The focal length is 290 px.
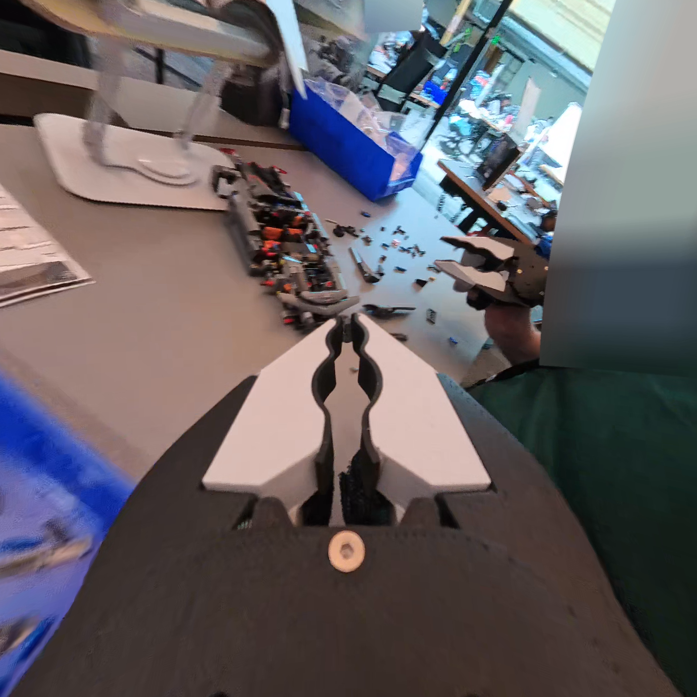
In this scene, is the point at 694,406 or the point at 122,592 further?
the point at 694,406

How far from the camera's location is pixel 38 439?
132 mm

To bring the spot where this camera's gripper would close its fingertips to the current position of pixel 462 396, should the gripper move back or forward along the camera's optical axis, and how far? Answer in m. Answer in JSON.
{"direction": "back", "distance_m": 0.065}

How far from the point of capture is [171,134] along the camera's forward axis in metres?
0.47

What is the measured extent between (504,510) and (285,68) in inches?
32.09

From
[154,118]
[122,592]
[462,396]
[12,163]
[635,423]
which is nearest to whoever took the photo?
[122,592]

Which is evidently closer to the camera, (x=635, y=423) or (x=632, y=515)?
(x=632, y=515)

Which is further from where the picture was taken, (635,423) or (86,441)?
(635,423)

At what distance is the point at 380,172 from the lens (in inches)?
24.97

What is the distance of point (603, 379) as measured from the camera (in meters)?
0.30

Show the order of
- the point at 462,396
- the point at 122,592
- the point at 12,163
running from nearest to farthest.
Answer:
the point at 122,592, the point at 462,396, the point at 12,163

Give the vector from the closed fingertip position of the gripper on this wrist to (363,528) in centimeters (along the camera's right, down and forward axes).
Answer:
(0.2, 4.7, -10.0)

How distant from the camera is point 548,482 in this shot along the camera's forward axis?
6.4 centimetres

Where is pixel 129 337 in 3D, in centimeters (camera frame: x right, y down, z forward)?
(-19.0, -1.0, 25.4)

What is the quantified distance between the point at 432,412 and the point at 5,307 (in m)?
0.33

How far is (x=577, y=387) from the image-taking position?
309 mm

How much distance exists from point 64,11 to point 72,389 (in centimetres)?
26.5

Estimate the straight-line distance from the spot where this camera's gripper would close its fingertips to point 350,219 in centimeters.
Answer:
49.3

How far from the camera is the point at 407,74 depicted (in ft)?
6.88

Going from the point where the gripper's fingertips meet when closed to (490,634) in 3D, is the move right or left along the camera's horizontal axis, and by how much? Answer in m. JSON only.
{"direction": "right", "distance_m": 0.020}

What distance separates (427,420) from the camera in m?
0.08

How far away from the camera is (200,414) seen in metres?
0.24

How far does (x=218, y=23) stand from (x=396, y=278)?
378 millimetres

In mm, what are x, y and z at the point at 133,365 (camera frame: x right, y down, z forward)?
(-179, 14, 243)

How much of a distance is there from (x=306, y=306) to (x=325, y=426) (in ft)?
0.88

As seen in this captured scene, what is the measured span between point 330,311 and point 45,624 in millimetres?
305

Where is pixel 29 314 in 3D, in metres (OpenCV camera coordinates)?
(-0.250, -0.027, 0.229)
